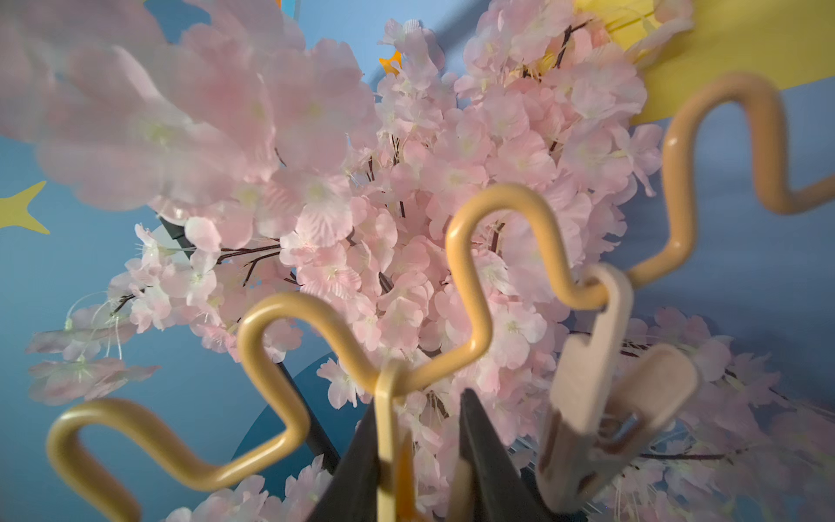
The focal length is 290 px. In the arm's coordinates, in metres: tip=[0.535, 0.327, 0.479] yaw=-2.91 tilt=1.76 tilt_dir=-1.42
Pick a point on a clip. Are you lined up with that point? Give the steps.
Clip: at (386, 429)
Going straight down, the gripper lands at: (419, 412)
Gap right in the image ≈ -0.005 m
Gap up in the image ≈ -0.014 m
Image right, in the arm's axes = (cos(yaw), sin(yaw)) = (cos(-2.91), sin(-2.91)) = (-0.973, -0.230)
Image up, in the arm's axes = (-sin(yaw), cos(yaw)) = (0.230, -0.973)
Move = gap right * image right + gap up * image up = -0.005 * (-0.973, -0.230) + (-0.014) * (0.230, -0.973) = (0.002, 0.015) m
Goal = tip + move = (0.535, 0.327) + (0.002, 0.015) = (0.537, 0.342) m
Distance to move = sqrt(0.002^2 + 0.015^2) = 0.015 m
Lined up (within 0.02 m)? 0.015 < 0.02, so yes
